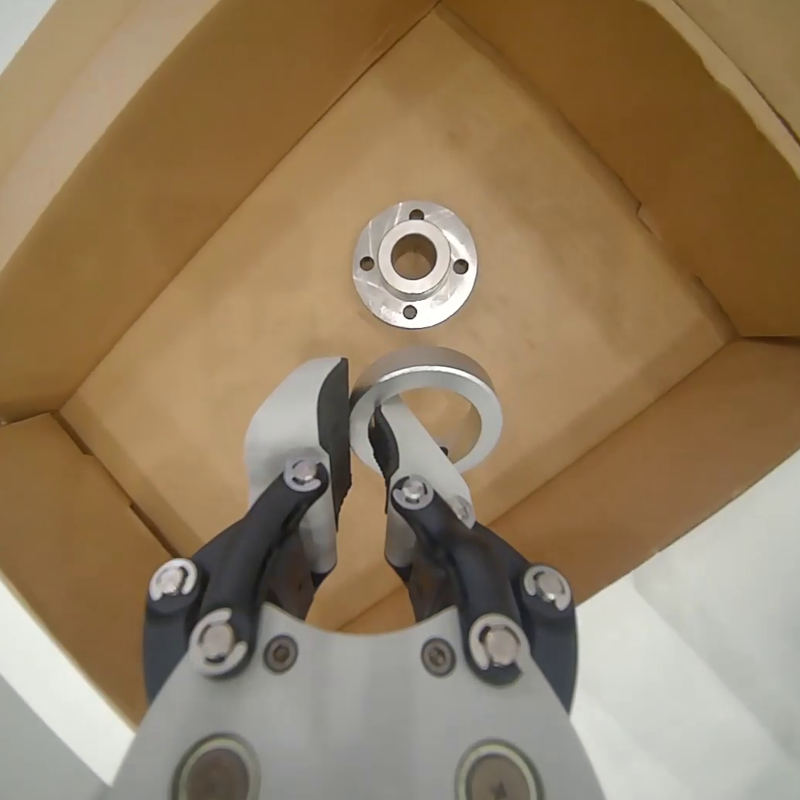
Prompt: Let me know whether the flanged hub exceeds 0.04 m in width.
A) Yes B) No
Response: A) Yes

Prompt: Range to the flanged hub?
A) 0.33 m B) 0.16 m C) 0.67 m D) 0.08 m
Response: B) 0.16 m

